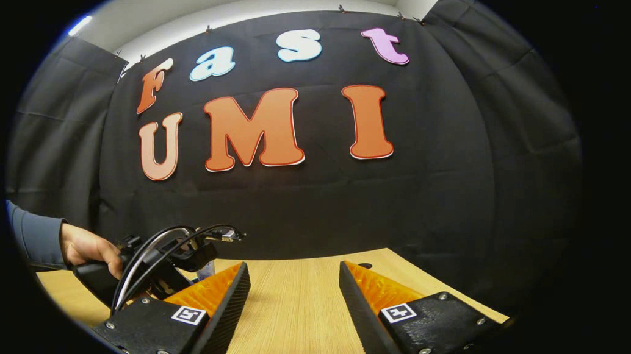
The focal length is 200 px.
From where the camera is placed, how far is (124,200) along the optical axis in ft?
1.753

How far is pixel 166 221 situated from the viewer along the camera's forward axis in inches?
23.05

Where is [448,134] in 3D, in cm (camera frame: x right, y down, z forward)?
(50.7, -17.7, 59.4)

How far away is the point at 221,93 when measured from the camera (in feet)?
1.899

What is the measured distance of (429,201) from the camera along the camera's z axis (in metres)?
0.594

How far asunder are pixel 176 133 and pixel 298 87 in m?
0.487

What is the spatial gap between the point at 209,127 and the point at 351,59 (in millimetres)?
581

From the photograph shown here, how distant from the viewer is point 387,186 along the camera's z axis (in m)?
0.590

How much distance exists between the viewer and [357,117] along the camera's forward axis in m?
0.580

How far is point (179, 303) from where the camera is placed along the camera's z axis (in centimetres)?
6.6

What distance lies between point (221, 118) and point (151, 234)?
635mm

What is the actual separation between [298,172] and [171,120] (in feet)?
1.823

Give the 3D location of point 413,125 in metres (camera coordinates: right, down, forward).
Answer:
(0.341, -0.200, 0.591)

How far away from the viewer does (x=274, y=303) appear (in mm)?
302

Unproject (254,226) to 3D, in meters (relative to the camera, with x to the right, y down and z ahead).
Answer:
(-0.193, 0.181, 0.588)

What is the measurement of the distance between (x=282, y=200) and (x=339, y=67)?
0.552 m

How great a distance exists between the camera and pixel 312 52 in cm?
58.8

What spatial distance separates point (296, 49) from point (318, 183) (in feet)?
1.893
